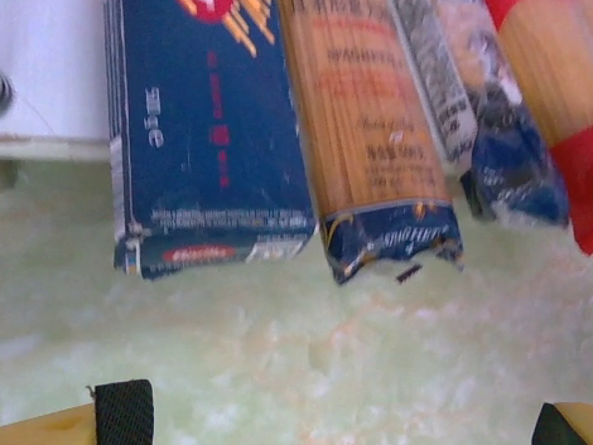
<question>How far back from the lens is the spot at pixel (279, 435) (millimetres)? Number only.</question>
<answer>255</answer>
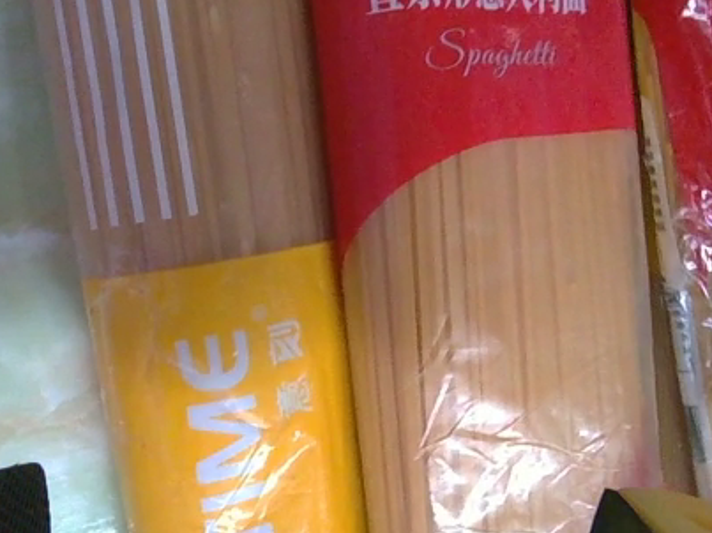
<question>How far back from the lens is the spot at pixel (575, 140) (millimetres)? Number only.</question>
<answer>176</answer>
